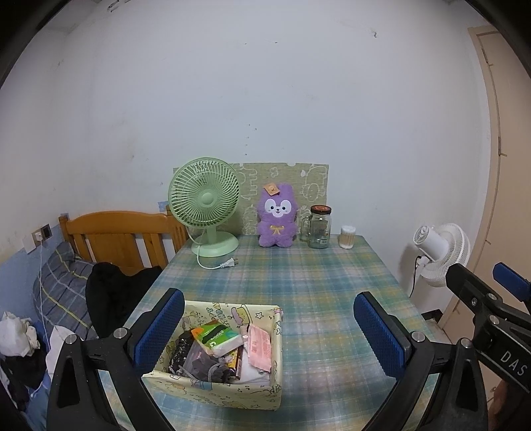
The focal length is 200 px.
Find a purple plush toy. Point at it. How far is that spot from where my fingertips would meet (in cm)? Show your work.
Where the fingertips would meet: pixel (267, 285), depth ~ 13.1 cm
Purple plush toy: pixel (277, 226), depth ~ 68.5 cm
Ahead = object depth - fingertip depth = 68.5 - 13.1 = 55.4 cm
Right of the fingertips ~ 3.3 cm
Down from the fingertips ~ -5.3 cm
Distance = sqrt(ahead**2 + right**2 + down**2) = sqrt(55.4**2 + 3.3**2 + (-5.3)**2) = 55.8 cm
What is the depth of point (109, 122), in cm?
60.9
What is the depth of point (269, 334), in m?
0.33
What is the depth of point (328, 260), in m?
0.63
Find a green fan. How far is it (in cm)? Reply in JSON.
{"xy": [203, 193], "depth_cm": 53.2}
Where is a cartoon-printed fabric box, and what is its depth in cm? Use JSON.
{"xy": [253, 395], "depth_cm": 18.6}
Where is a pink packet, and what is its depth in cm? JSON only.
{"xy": [259, 352], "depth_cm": 26.2}
